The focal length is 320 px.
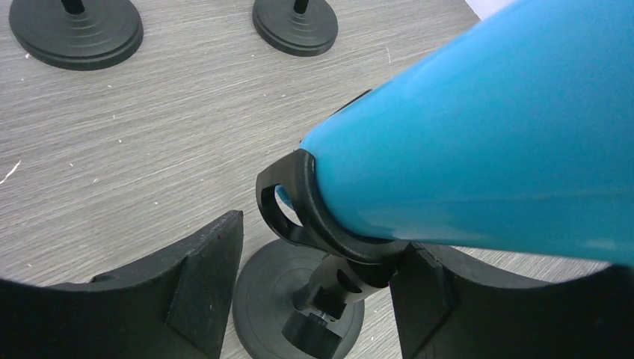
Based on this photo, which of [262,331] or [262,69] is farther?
[262,69]

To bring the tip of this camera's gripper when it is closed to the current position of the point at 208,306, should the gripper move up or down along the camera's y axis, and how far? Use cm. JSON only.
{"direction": "down", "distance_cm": 2.3}

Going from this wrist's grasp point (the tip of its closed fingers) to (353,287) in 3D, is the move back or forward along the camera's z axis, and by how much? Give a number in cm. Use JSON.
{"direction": "back", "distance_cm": 3.2}

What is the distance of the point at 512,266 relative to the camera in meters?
0.365

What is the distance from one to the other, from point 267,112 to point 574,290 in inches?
13.24

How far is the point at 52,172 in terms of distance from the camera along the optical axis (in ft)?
0.882

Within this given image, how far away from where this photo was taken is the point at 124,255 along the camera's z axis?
0.852 feet

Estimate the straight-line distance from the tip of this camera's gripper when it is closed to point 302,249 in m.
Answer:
0.150

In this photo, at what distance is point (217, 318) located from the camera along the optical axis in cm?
11.3

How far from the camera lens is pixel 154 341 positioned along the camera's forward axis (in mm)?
70

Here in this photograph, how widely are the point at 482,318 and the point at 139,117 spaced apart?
0.333 metres

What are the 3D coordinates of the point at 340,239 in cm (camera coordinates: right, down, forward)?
(0.7, 1.6, 9.0)

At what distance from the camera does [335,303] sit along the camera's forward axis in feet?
0.421

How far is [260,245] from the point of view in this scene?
0.964 feet

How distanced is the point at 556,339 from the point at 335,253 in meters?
0.055

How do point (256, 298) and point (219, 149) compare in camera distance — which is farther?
point (219, 149)

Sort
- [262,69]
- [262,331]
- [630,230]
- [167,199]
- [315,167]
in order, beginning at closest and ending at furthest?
[630,230] < [315,167] < [262,331] < [167,199] < [262,69]

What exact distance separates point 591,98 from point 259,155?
308mm

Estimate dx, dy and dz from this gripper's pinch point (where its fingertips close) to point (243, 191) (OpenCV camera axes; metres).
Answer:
(-0.068, -0.009, 0.161)

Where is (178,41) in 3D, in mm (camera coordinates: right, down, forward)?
(-155, -156, 358)

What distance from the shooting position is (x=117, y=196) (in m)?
0.276

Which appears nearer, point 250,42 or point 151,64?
point 151,64

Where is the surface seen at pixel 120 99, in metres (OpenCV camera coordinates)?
(-0.191, -0.079, 0.312)

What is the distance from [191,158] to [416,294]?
26.4 centimetres

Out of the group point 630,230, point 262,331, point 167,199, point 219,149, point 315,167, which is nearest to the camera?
point 630,230

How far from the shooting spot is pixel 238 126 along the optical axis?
33.7 cm

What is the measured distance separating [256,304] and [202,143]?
0.530ft
